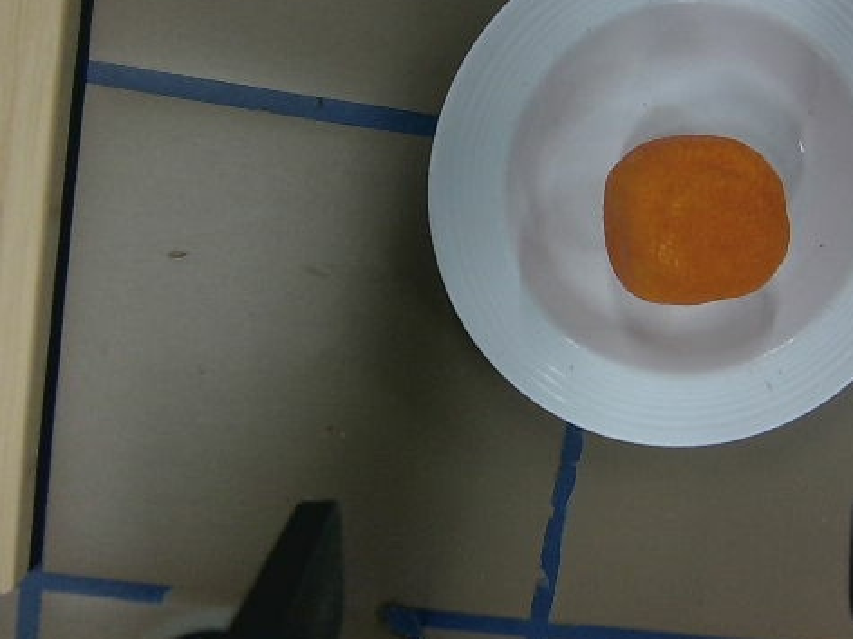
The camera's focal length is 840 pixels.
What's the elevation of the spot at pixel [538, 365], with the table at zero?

0.031m

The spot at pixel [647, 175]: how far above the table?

0.055m

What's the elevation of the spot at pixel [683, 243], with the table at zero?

0.071m

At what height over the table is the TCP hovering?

0.227m

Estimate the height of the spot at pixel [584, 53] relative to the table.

0.024m

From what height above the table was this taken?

0.375m

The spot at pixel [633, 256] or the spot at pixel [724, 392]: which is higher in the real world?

the spot at pixel [633, 256]

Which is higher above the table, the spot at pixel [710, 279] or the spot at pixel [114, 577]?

the spot at pixel [710, 279]

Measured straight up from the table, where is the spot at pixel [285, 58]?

0.000m

